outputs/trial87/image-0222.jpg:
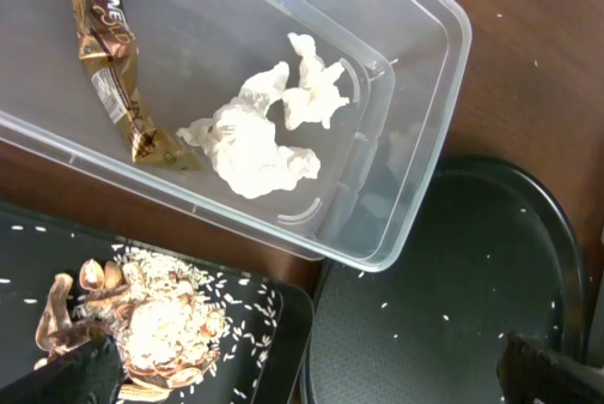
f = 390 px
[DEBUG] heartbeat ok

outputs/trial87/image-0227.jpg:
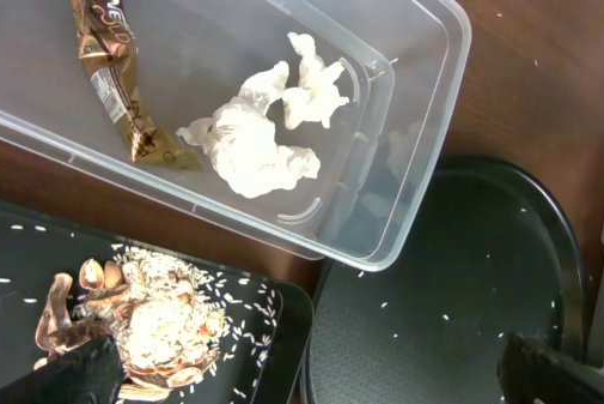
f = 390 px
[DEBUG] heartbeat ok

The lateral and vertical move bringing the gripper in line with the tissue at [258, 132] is 3.5 cm left and 0.9 cm up.
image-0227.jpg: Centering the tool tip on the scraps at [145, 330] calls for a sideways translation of 11.5 cm left.
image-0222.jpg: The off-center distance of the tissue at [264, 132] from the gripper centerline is 3.2 cm left.
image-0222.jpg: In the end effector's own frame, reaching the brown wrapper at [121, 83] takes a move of 11.7 cm left, 4.1 cm up and 17.8 cm forward.
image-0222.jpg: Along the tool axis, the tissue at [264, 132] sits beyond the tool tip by 18.6 cm.
